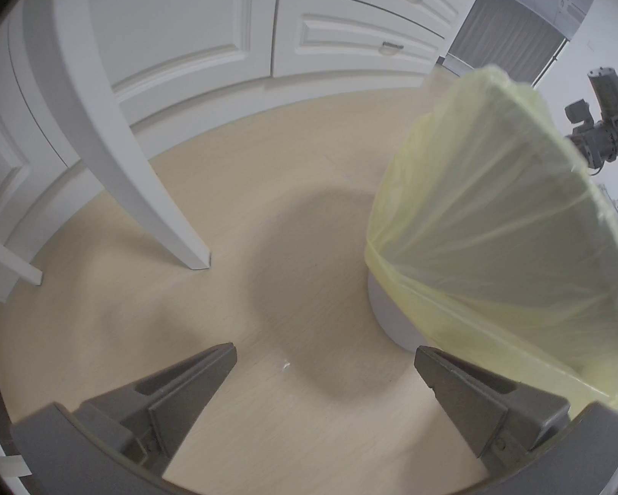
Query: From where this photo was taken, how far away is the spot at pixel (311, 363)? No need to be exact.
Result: 0.20 meters.
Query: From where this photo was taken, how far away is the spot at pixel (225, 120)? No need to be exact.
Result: 0.36 meters.
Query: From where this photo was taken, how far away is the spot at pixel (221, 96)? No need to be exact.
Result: 0.31 meters.
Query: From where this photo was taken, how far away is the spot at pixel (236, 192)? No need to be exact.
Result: 0.29 meters.
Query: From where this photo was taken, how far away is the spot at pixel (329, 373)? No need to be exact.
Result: 0.20 meters.
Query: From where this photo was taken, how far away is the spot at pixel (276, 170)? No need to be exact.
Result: 0.32 meters.
